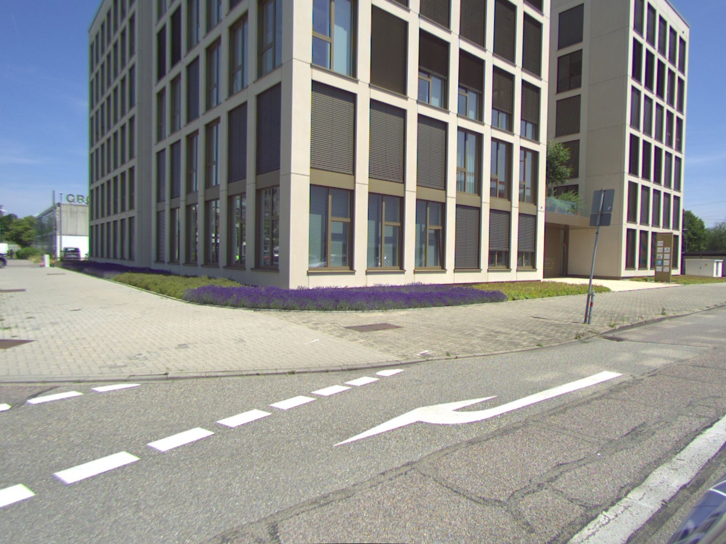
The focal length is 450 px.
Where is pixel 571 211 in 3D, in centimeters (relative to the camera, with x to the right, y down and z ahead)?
(1572, -438, 3406)

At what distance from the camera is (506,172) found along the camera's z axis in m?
24.3

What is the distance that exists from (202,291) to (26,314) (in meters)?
3.99

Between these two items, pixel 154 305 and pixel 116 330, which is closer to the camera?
pixel 116 330

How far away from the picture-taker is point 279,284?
15.9 metres

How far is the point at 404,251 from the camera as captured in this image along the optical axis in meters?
18.9

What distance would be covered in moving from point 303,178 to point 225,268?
6.29 m

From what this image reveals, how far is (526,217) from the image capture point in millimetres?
25076

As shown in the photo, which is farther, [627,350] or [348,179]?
[348,179]

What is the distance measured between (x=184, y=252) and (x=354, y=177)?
11535mm

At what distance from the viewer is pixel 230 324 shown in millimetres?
9754

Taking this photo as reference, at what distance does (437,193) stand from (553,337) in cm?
1137

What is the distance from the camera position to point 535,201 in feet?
84.8

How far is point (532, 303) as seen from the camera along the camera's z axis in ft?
52.0

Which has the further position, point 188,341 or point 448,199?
point 448,199

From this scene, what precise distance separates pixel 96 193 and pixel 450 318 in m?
43.3

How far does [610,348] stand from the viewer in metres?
8.76

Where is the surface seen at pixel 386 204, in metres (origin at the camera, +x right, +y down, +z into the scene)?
(1.00, -2.74, 18.91)

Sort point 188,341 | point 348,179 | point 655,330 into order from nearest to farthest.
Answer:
point 188,341, point 655,330, point 348,179

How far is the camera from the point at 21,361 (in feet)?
21.8

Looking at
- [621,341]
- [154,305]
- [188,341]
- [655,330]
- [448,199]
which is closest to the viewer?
[188,341]

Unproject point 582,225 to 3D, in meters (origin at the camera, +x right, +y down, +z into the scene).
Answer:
(17.63, -3.63, 36.11)

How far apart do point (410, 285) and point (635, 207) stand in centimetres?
2621
